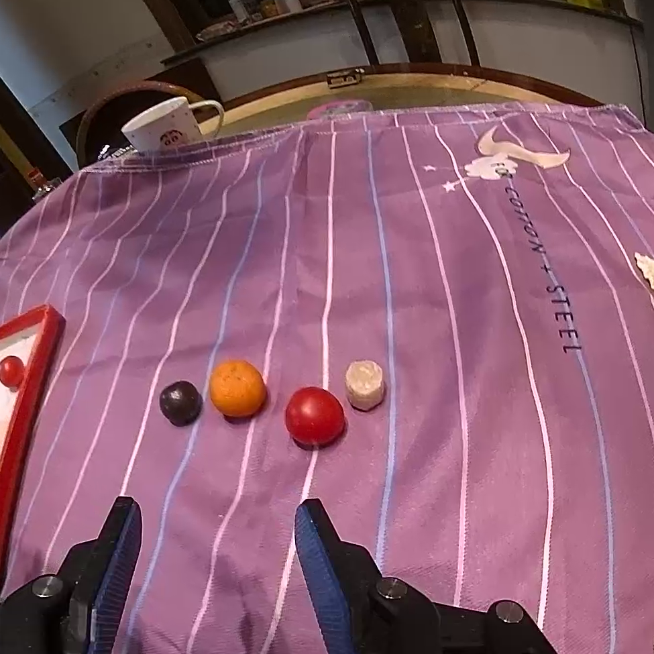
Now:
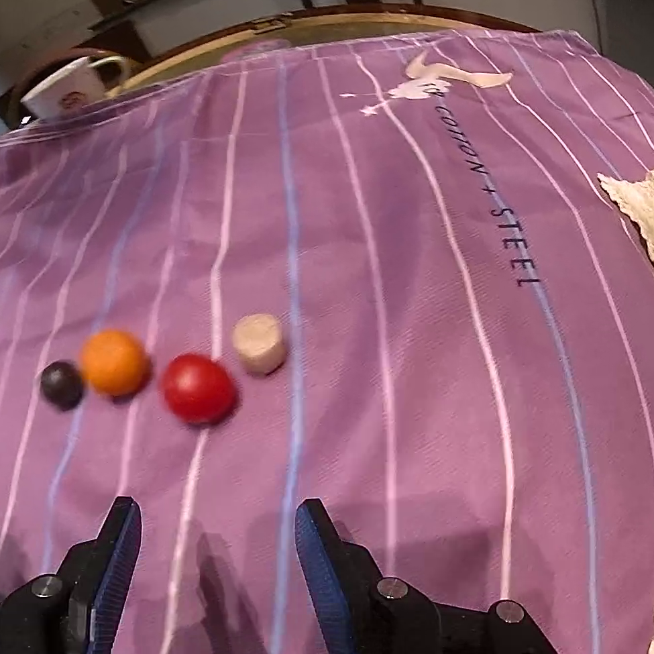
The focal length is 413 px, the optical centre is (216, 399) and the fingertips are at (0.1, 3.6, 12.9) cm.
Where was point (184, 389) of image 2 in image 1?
[306, 416]
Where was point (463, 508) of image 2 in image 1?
[513, 529]
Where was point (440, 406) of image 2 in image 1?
[501, 444]
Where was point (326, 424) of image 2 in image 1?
[414, 452]
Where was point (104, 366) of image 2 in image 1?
[232, 392]
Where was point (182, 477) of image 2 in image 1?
[296, 490]
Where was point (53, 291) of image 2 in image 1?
[165, 319]
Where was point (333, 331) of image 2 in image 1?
[422, 379]
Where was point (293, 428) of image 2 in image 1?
[388, 454]
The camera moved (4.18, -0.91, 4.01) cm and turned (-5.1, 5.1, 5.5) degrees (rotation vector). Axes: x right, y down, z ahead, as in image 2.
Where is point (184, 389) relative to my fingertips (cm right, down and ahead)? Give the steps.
Same point in image 1: (306, 416)
Lens distortion: small
Without the rotation = (306, 416) rotated by (5.1, -5.1, -5.5) degrees = (268, 372)
Shift in x = 268 − 184 = 84 px
Pixels from centre = 268 − 216 = 52 px
Depth = (focal length × move right − pixels from centre × move ahead) / shift = (413 × 4.18 − 52 × 4.01) / 84 = (1726.34 − 208.52) / 84 = 1517.82 / 84 = 18.1 cm
Right of the camera = (x − centre x) × depth / focal length = (184 − 216) × 18.1 / 413 = -1.4 cm
Down from the camera = (y − centre y) × depth / focal length = (389 − 399) × 18.1 / 413 = -0.4 cm
From the fingertips = (right, down, depth) − fingertips = (-1.4, -0.4, 18.1) − (0.1, 3.6, 12.9) = (-1.5, -4.0, 5.2) cm
Between the fingers? no
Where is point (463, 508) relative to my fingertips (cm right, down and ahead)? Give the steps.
Same point in image 1: (513, 529)
Lens distortion: too large to triangulate
Depth by eye ≈ 12.9 cm
Right of the camera ≈ 9.1 cm
Down from the camera ≈ 4.0 cm
From the fingertips = (right, down, depth) − fingertips = (9.1, 4.0, 12.9) − (0.1, 3.6, 12.9) = (9.0, 0.4, 0.0) cm
Between the fingers? no
